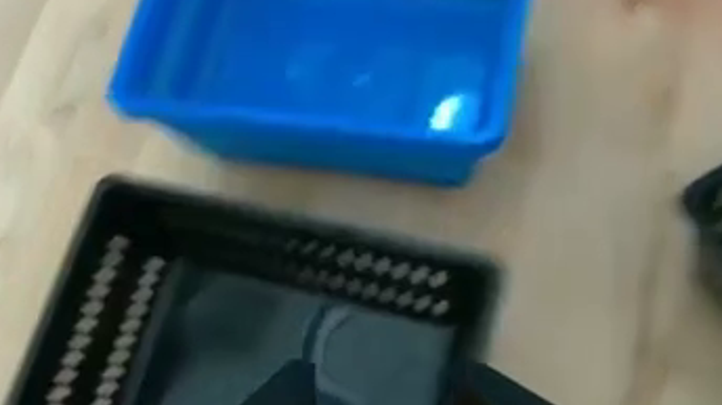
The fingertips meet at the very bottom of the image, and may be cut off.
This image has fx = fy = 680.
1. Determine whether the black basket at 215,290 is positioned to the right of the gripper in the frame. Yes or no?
no
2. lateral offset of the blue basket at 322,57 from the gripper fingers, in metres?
left 0.012 m
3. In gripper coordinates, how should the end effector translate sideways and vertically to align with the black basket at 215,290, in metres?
left 0.059 m, down 0.052 m
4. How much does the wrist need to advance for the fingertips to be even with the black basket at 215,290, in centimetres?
approximately 18.2 cm
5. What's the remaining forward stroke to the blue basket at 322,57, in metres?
approximately 0.240 m
